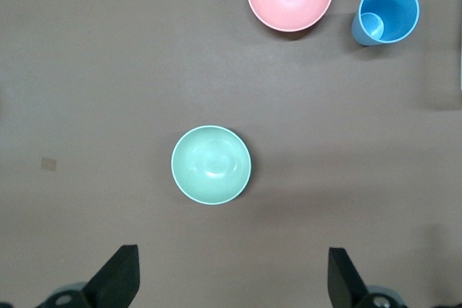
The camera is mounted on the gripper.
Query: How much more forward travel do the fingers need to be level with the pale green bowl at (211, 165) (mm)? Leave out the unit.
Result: 424
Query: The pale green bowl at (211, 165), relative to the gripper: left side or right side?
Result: left
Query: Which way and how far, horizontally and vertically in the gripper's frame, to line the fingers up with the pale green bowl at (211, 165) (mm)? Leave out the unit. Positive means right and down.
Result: -69, 41
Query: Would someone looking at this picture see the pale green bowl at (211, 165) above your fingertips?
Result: yes
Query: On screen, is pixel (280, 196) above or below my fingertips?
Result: above
